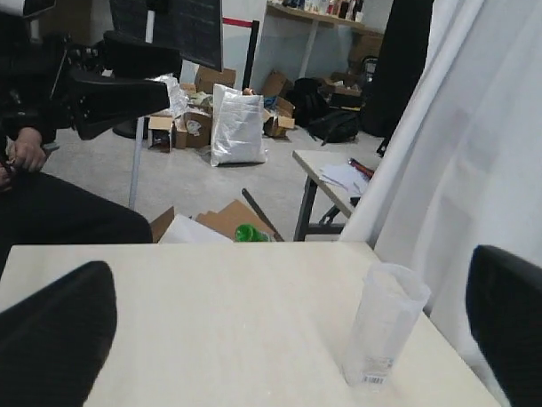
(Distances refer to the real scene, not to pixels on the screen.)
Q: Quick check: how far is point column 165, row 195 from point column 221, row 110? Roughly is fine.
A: About 814 mm, straight-line.
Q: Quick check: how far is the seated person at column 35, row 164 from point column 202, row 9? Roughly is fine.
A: About 623 mm, straight-line.
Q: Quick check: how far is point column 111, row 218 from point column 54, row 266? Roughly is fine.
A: About 457 mm, straight-line.
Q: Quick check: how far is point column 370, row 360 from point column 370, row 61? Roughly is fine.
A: About 4848 mm, straight-line.
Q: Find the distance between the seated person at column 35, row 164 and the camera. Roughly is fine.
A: 1194 mm or so.
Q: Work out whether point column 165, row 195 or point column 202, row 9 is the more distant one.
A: Farther: point column 165, row 195
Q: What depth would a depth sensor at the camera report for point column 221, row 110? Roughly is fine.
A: About 3136 mm from the camera.
